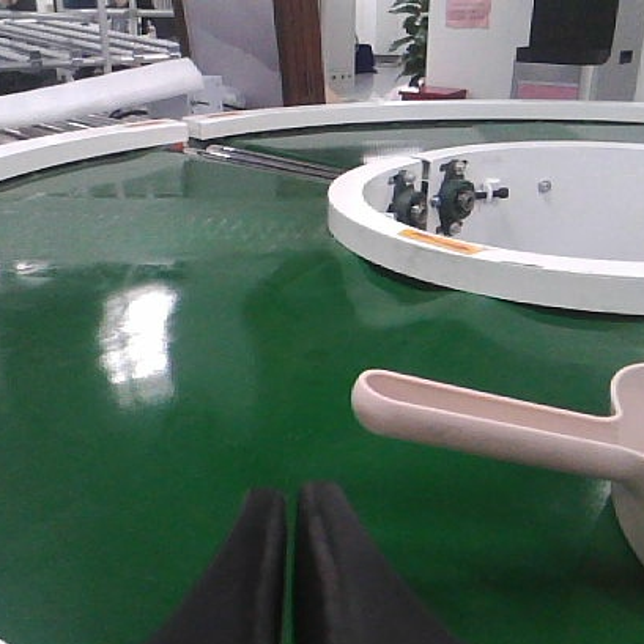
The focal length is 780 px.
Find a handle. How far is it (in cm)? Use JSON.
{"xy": [408, 408], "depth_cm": 30.7}
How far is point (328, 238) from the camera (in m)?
0.837
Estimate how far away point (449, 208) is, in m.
1.087
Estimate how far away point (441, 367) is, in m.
0.548
